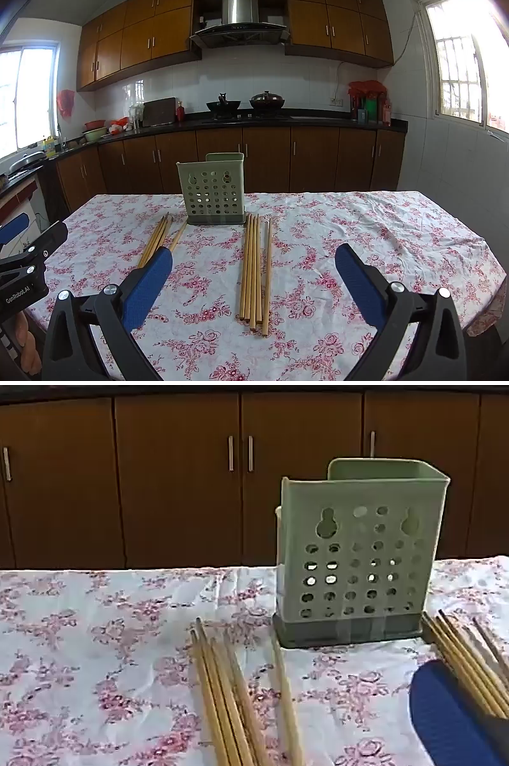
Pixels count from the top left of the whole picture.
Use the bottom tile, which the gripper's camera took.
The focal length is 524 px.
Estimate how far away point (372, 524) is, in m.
0.380
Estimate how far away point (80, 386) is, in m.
1.499
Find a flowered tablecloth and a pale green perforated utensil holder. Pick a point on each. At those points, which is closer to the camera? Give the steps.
Flowered tablecloth: pixel (29, 615), depth ≈ 47.5 cm
Pale green perforated utensil holder: pixel (358, 555), depth ≈ 39.0 cm
Comparison: 39.0 < 47.5
Closer: pale green perforated utensil holder
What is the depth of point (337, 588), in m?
0.401
